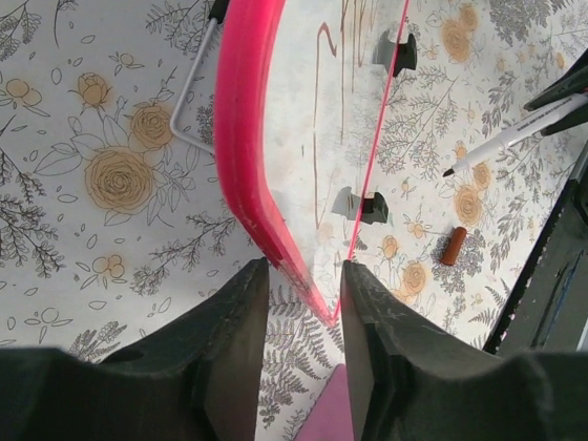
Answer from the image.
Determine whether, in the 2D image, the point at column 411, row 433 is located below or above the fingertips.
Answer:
The point at column 411, row 433 appears below the fingertips in the 2D image.
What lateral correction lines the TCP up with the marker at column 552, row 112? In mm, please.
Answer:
My estimate is 131 millimetres to the right.
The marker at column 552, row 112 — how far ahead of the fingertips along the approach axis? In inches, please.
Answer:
Roughly 4.5 inches.
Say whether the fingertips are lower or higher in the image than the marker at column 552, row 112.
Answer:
The fingertips are lower in the image.
